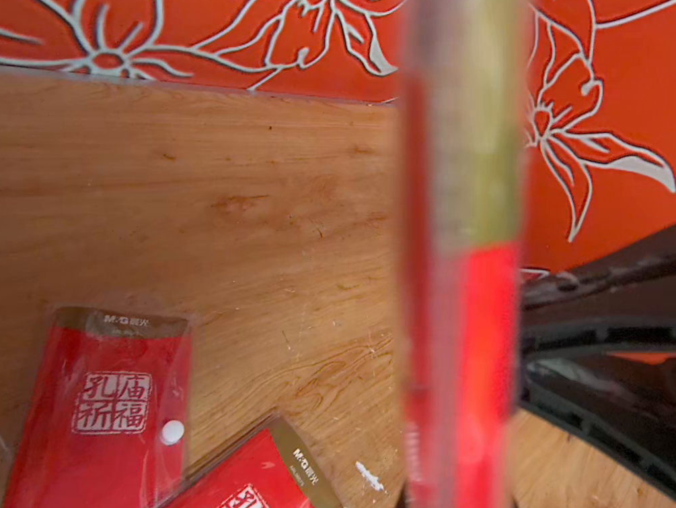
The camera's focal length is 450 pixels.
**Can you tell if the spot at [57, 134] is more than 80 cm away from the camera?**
Nope.

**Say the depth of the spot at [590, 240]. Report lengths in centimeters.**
Estimated at 61.8 cm.

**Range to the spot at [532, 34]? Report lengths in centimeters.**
Depth: 63.0 cm.

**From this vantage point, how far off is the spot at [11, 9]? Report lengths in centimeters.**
That's 43.5 cm.

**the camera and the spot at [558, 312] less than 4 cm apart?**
Nope.

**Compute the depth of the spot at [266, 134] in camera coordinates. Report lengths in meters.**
The spot at [266, 134] sits about 0.555 m away.

